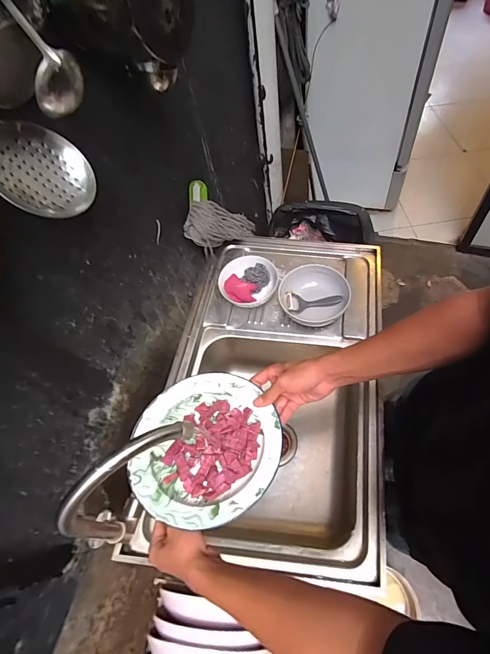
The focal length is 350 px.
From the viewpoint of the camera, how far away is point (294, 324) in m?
0.871

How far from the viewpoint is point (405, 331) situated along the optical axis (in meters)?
0.444

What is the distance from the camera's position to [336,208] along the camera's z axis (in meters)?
1.326

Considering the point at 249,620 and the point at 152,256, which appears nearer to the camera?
the point at 249,620

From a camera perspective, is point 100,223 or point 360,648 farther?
point 100,223

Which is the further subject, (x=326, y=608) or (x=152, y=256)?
(x=152, y=256)

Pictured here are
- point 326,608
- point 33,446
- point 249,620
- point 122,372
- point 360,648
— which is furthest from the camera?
point 122,372

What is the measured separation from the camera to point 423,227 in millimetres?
1901

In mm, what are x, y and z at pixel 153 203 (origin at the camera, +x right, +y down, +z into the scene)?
(-170, -254, 742)

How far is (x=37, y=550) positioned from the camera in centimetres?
59.5

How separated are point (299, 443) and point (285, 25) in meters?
1.255

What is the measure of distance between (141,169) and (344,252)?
54.7 cm

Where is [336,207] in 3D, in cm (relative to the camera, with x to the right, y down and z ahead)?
(38.6, -49.0, 134.4)

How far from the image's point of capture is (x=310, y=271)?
0.889m

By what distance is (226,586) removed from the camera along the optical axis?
43.2cm

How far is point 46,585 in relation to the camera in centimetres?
63.1

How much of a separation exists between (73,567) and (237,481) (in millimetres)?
370

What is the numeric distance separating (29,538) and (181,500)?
0.733 ft

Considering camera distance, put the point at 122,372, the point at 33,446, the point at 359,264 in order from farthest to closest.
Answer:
the point at 359,264 > the point at 122,372 > the point at 33,446

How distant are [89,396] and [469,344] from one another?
588 mm

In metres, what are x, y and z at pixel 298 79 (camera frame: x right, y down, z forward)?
(0.209, -0.904, 1.214)

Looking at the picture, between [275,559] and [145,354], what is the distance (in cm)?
47.1

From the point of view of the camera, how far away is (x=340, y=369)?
19.85 inches
